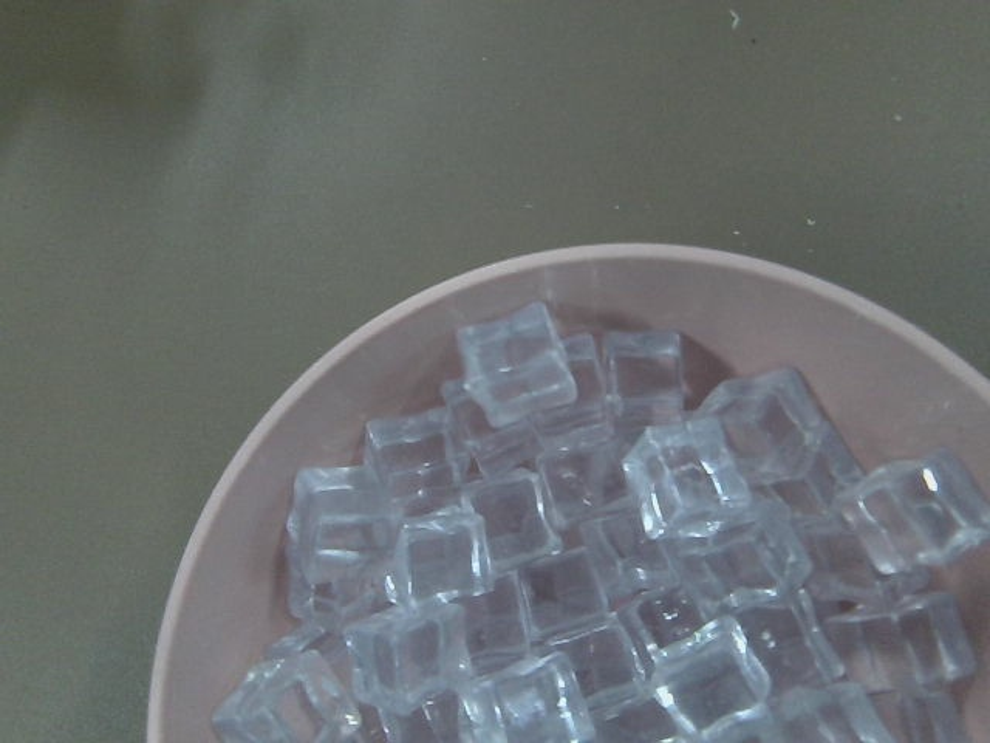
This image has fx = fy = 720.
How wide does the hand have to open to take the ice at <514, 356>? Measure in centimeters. 2.5 cm
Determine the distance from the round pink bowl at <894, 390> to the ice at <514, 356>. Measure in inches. 3.3 in
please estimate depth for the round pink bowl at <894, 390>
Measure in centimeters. 15.7 cm
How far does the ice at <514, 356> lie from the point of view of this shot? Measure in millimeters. 175 mm
